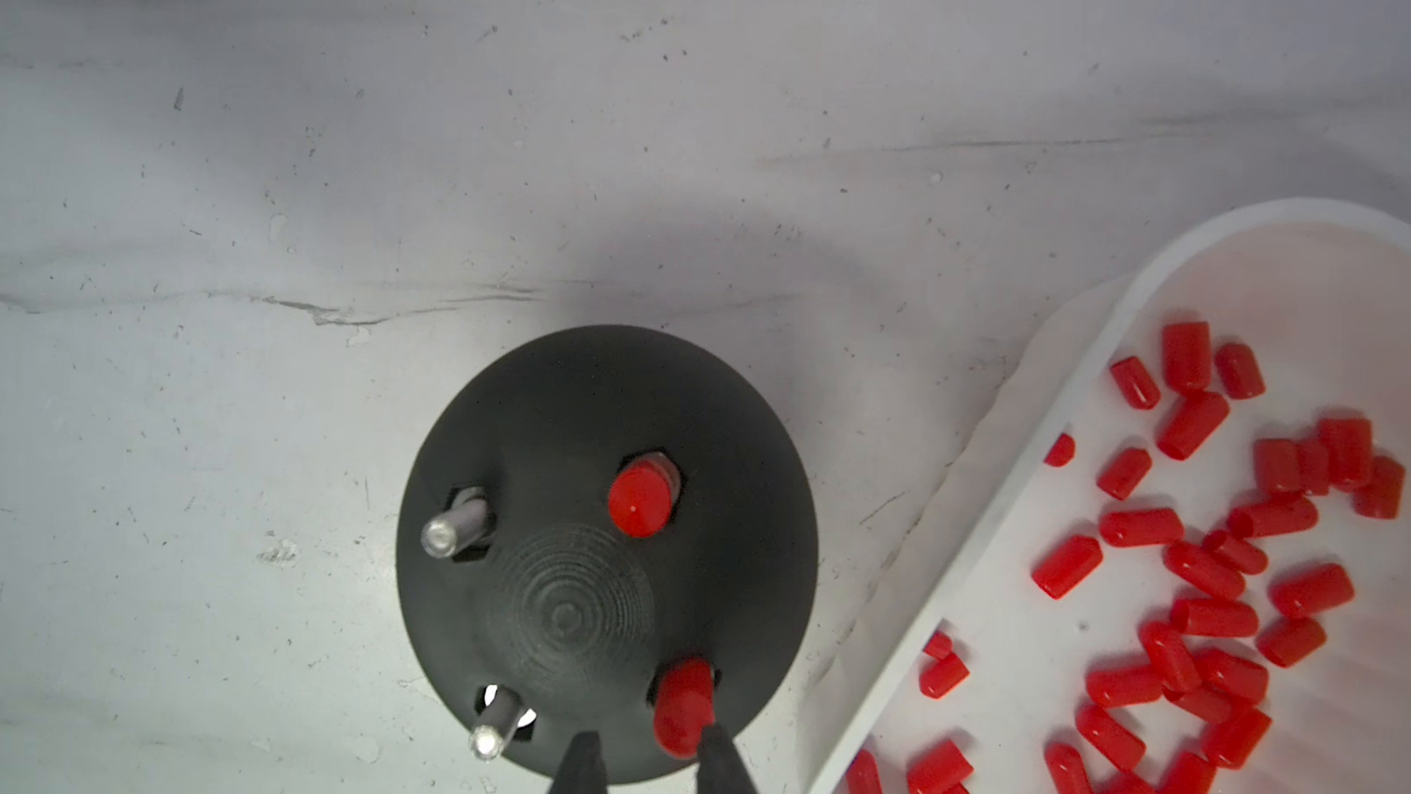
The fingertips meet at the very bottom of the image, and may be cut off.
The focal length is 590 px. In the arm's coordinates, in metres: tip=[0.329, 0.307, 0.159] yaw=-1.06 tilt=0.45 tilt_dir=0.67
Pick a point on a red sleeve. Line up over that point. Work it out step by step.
Red sleeve: pixel (683, 704)
Spot straight below the gripper: (653, 715)
Error right in the picture ≈ 0.005 m
Error up in the picture ≈ 0.002 m
Picture right, in the arm's axes = (cos(yaw), sin(yaw)) = (cos(-1.06), sin(-1.06)) = (0.489, -0.872)
Picture up, in the arm's axes = (-sin(yaw), cos(yaw)) = (0.872, 0.489)
Move = error right * picture right + error up * picture up = 0.005 * (0.489, -0.872) + 0.002 * (0.872, 0.489) = (0.004, -0.003) m
New position = tip + move = (0.329, 0.307) + (0.004, -0.003) = (0.333, 0.304) m
Length of the move = sqrt(0.004^2 + (-0.003)^2) = 0.005 m
Lined up before the move (within 0.02 m)? 0.005 < 0.02, so yes
